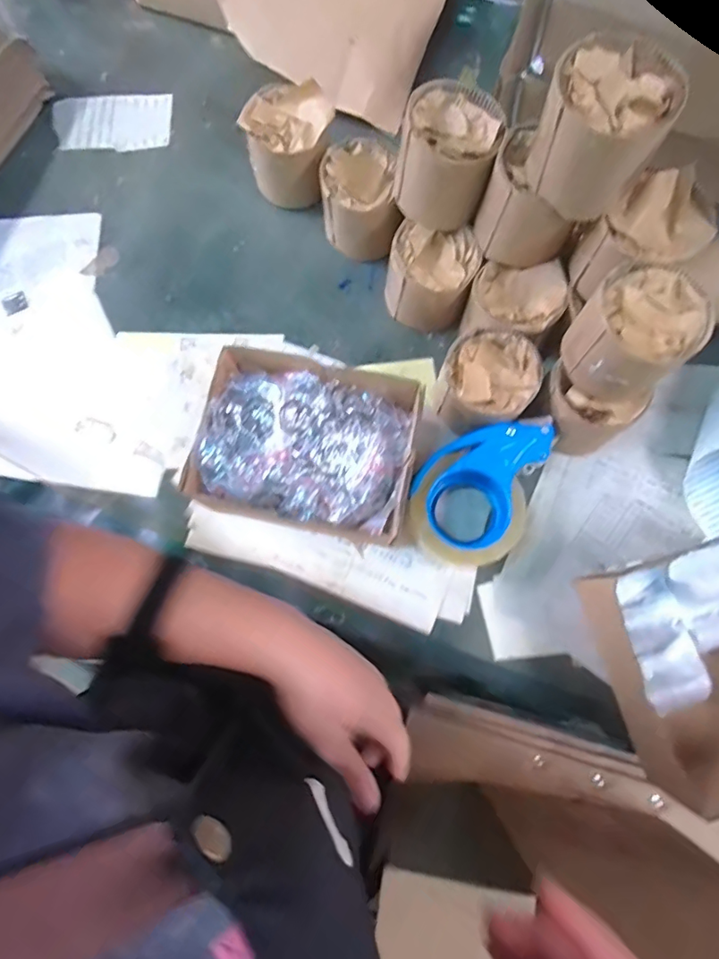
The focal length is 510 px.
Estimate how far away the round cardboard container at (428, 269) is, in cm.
55.3
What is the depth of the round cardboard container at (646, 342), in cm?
45.3
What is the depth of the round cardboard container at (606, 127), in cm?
40.2
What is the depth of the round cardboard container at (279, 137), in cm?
58.6
